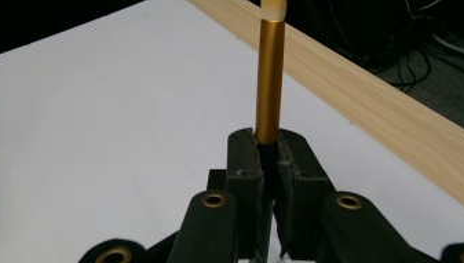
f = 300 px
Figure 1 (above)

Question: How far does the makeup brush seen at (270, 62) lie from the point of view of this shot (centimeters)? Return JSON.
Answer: {"value_cm": 8.7}

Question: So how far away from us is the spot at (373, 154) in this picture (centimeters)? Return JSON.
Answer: {"value_cm": 27.0}

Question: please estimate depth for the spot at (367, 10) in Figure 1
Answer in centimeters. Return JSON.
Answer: {"value_cm": 119.5}

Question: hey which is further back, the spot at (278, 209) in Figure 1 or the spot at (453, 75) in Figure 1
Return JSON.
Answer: {"value": "spot at (453, 75) in Figure 1"}

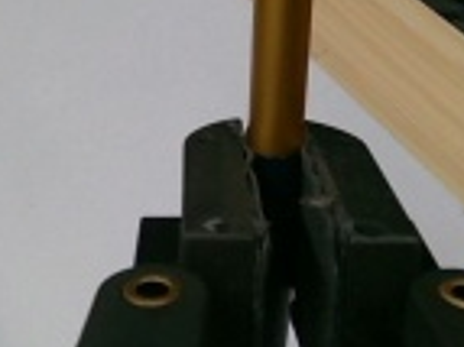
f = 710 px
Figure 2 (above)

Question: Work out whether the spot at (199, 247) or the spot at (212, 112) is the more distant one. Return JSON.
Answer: {"value": "spot at (212, 112)"}

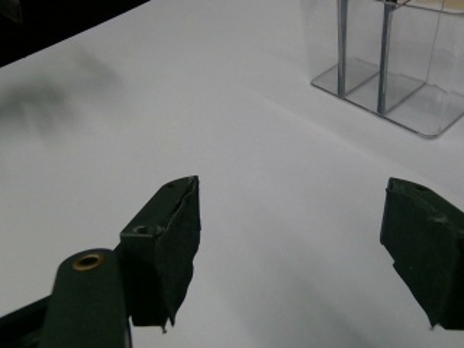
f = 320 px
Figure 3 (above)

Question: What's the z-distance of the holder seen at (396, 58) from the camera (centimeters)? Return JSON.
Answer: {"value_cm": 19.2}

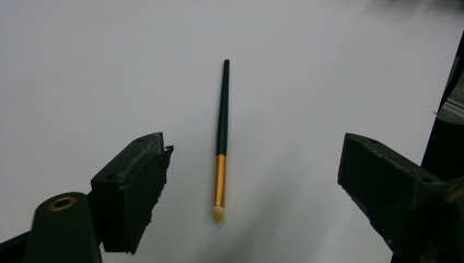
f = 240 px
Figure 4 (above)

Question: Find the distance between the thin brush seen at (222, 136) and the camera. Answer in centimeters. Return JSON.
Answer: {"value_cm": 17.6}

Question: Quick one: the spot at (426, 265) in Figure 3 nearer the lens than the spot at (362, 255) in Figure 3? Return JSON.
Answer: {"value": true}

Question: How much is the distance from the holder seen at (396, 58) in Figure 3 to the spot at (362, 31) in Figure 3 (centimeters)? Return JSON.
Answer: {"value_cm": 3.1}

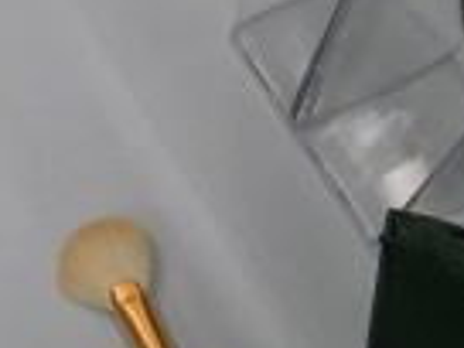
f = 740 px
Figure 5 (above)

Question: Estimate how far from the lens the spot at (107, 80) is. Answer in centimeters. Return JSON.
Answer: {"value_cm": 23.3}

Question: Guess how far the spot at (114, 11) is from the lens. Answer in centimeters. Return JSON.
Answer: {"value_cm": 24.4}

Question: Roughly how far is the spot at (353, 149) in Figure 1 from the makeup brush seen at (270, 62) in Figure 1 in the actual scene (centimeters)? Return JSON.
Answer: {"value_cm": 21.8}

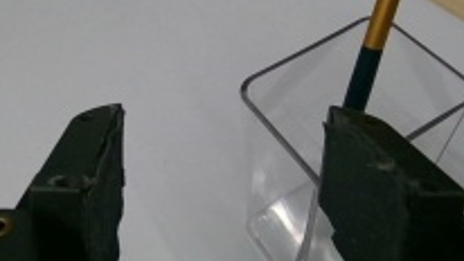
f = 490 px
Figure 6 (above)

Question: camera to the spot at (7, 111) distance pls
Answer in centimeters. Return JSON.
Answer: {"value_cm": 28.8}

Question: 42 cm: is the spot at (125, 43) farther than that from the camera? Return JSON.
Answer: {"value": false}

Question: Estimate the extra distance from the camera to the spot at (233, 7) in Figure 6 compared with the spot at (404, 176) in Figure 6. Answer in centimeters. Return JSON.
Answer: {"value_cm": 25.6}

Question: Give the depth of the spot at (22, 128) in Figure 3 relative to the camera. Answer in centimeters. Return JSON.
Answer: {"value_cm": 38.7}

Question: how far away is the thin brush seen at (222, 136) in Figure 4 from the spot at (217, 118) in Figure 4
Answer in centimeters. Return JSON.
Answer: {"value_cm": 2.1}

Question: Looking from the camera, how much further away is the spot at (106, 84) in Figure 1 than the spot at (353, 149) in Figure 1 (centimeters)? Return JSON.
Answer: {"value_cm": 9.5}

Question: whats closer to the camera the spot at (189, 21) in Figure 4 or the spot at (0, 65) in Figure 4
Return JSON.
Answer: {"value": "spot at (0, 65) in Figure 4"}

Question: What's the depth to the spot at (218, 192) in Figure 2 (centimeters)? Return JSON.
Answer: {"value_cm": 8.5}

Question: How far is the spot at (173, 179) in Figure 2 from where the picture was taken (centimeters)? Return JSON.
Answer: {"value_cm": 33.4}

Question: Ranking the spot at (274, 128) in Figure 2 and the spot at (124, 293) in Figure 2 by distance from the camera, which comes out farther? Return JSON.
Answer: {"value": "spot at (274, 128) in Figure 2"}

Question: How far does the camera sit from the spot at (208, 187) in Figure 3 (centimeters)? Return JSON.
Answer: {"value_cm": 23.7}

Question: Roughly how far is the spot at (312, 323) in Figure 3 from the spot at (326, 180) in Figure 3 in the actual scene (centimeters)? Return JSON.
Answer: {"value_cm": 9.3}

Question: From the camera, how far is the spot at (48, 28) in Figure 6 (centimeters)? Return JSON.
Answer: {"value_cm": 33.0}

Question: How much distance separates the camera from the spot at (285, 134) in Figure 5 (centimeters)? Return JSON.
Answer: {"value_cm": 23.1}

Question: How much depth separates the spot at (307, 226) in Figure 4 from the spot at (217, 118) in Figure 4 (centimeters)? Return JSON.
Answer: {"value_cm": 4.4}

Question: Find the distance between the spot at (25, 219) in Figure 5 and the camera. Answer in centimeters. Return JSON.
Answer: {"value_cm": 21.0}

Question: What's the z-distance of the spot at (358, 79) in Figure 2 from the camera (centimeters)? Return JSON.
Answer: {"value_cm": 39.9}

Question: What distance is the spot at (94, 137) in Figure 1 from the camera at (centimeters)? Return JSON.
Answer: {"value_cm": 31.7}

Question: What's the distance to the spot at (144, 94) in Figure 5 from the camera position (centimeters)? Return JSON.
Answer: {"value_cm": 23.2}

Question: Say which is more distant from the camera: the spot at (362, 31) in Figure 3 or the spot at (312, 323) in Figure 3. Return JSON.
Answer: {"value": "spot at (362, 31) in Figure 3"}

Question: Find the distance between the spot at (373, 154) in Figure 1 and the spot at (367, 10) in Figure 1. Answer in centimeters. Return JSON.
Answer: {"value_cm": 113.4}

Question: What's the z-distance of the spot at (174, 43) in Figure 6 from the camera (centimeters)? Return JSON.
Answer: {"value_cm": 31.5}

